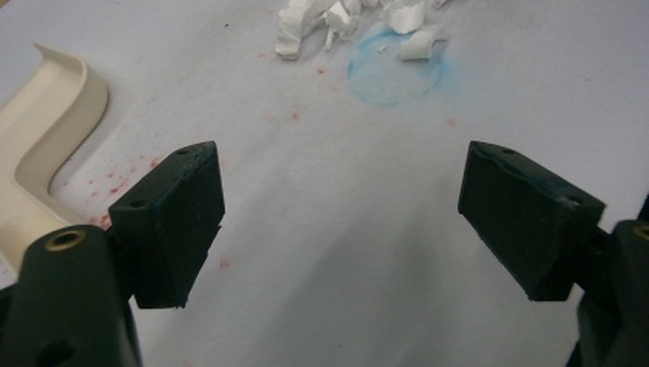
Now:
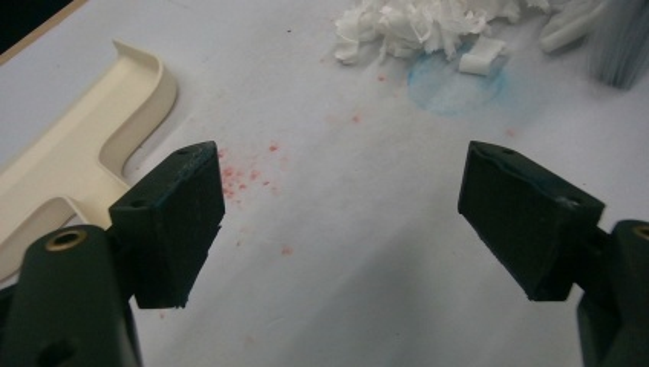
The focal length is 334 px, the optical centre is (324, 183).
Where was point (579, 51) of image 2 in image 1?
[518, 32]
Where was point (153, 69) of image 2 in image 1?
[78, 73]
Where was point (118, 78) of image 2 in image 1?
[44, 85]
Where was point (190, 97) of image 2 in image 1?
[123, 101]
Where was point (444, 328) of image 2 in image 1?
[388, 336]
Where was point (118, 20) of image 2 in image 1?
[44, 20]
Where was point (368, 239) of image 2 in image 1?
[309, 245]
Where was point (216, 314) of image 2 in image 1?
[151, 339]
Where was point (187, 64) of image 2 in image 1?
[120, 66]
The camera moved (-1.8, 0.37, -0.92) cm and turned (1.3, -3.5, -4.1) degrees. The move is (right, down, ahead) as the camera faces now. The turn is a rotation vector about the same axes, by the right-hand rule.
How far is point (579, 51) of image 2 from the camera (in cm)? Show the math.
Match in image 1: (518, 32)
Lens distortion: small
Corrected for the turn = (518, 32) rotated by (-1.3, 3.5, 4.1) degrees = (555, 51)
Disparity in x = 555 - 579 = -24 px
Pixels from centre = 555 - 324 = 231 px
Depth = (focal length * move right - pixels from centre * move ahead) / disparity = (334 * (-1.8) - 231 * (-0.92)) / (-24) = (-601.2 - (-212.52)) / (-24) = -388.68 / (-24) = 16.2 cm
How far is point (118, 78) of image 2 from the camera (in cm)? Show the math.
Match in image 1: (44, 85)
Lens distortion: small
Corrected for the turn = (44, 85) rotated by (-1.3, 3.5, 4.1) degrees = (86, 80)
Disparity in x = 86 - 118 = -32 px
Pixels from centre = 86 - 324 = -238 px
Depth = (focal length * move right - pixels from centre * move ahead) / disparity = (334 * (-1.8) - (-238) * (-0.92)) / (-32) = (-601.2 - 218.96) / (-32) = -820.16 / (-32) = 25.6 cm
